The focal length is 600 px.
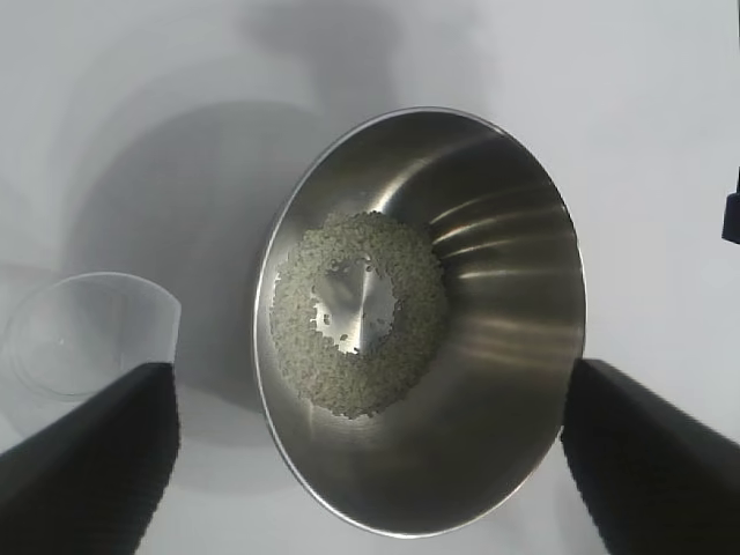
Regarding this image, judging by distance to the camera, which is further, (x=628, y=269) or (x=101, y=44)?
(x=628, y=269)

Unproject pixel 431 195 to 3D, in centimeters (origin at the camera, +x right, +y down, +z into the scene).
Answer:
(3.3, -4.0, 36.3)

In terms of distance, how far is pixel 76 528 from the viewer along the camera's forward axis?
0.085 m

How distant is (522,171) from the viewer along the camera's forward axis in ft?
1.073

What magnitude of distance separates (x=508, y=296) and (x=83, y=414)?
11.49 inches

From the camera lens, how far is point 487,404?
0.351m

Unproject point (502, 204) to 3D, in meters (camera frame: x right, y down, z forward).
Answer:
(0.072, -0.033, 0.345)

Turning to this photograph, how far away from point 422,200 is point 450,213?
0.062 feet

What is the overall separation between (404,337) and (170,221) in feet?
0.523

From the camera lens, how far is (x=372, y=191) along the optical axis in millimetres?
371

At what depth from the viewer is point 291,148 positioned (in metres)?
0.366

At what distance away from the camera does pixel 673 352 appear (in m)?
0.528

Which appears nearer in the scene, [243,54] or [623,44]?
[243,54]

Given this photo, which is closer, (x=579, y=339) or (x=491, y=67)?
(x=579, y=339)

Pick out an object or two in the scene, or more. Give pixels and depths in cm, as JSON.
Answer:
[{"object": "bowl", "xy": [497, 347], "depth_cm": 36.2}]

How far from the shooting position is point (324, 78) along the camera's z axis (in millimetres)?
380

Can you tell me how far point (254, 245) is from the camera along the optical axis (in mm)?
349

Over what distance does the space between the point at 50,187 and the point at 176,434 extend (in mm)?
221
